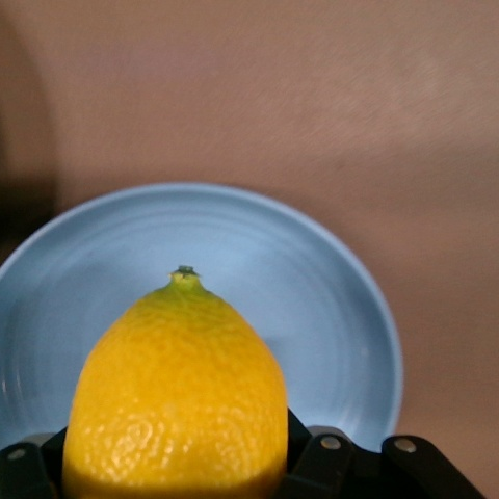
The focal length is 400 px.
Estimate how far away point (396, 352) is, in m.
0.18
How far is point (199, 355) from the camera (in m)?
0.09
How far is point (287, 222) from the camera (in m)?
0.17
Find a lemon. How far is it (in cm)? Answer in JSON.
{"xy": [180, 408], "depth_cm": 8.6}
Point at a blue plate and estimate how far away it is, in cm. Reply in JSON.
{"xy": [291, 278], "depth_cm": 18.2}
